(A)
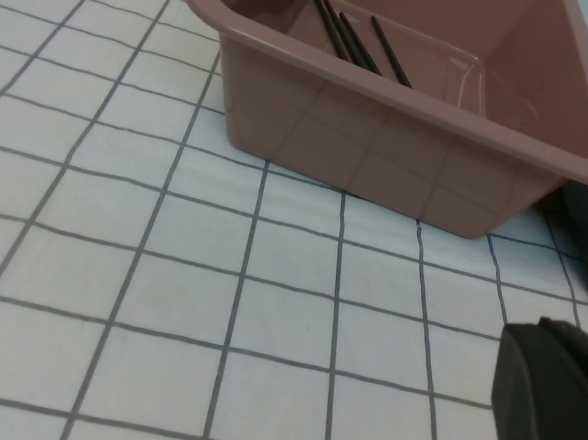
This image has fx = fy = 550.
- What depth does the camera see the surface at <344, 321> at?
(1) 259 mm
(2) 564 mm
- 1
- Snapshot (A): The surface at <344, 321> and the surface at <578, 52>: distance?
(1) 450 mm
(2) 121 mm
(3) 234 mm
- 3
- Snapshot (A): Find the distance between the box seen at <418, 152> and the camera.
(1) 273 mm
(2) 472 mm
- 1
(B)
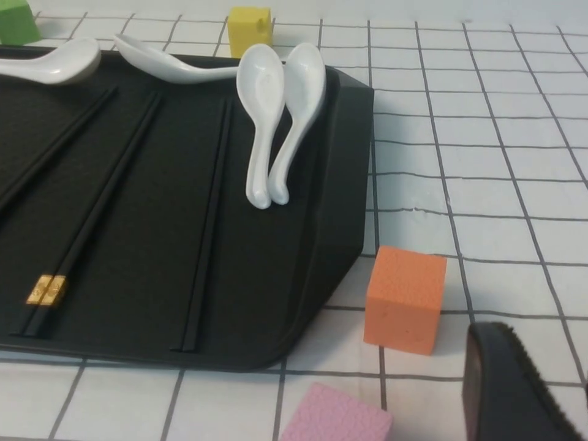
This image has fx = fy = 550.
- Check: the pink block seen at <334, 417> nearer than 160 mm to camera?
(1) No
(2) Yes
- 1
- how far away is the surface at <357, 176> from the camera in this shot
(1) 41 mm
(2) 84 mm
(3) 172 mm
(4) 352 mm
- 4
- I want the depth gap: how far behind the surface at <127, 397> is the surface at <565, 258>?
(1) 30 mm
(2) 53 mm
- 2
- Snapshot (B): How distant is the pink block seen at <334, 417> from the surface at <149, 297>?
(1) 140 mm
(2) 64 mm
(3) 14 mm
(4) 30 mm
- 1
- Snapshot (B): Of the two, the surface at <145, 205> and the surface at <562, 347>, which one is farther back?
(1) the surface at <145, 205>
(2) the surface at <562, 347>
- 1
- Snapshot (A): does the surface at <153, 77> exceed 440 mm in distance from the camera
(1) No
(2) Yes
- 1
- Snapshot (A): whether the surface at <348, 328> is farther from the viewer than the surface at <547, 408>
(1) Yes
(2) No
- 1
